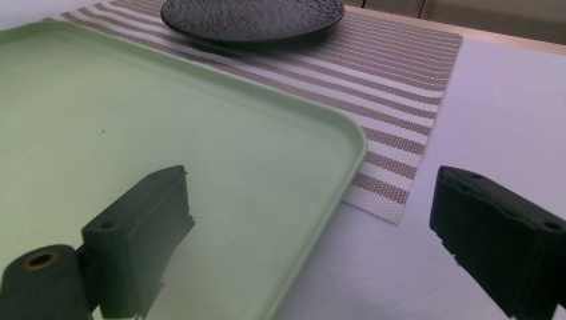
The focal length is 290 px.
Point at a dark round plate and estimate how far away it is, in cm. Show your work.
Position in the image: (242, 22)
Edge pixels: (164, 21), (337, 21)
Span in the image = 337 - 164 = 173 px
True span ≈ 18.1 cm
Depth = focal length · true span / span in the image = 290 · 18.1 / 173 = 30.3 cm
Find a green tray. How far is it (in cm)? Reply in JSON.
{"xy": [116, 111], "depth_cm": 21.7}
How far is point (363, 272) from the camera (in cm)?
13.8
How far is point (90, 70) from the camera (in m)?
0.261
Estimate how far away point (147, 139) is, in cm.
19.6
